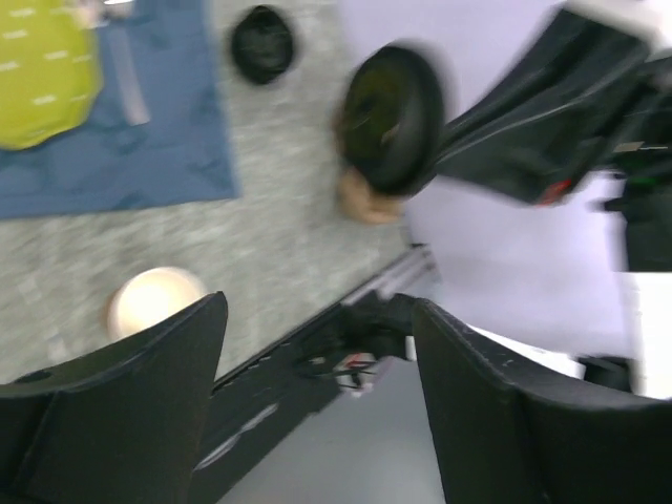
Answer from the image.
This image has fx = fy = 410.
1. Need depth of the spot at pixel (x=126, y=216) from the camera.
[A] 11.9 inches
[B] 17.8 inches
[B] 17.8 inches
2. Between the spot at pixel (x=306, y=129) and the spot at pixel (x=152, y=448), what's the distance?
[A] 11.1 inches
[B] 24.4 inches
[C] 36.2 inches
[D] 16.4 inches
[B] 24.4 inches
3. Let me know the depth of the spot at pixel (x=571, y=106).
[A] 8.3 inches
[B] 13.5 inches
[A] 8.3 inches
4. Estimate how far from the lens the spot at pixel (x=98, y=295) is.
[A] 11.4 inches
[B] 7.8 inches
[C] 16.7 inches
[C] 16.7 inches
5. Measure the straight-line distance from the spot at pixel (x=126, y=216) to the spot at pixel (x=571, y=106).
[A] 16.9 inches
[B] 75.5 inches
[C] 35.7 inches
[A] 16.9 inches
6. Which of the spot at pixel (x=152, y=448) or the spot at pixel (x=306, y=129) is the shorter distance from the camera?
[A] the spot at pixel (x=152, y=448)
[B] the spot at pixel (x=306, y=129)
[A] the spot at pixel (x=152, y=448)
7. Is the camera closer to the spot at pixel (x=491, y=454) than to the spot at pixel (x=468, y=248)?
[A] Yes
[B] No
[A] Yes
